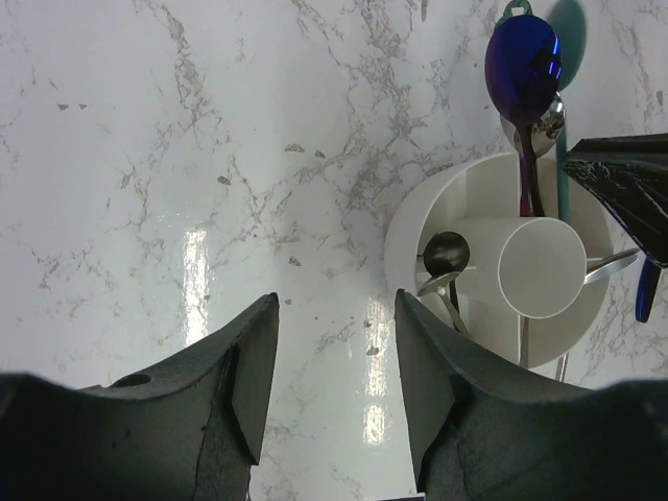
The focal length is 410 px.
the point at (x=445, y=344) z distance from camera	0.097 meters.
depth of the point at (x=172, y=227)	0.319 meters.
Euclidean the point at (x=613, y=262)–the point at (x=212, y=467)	0.298 meters.
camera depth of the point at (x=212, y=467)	0.072 meters.
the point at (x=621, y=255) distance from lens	0.283 meters.
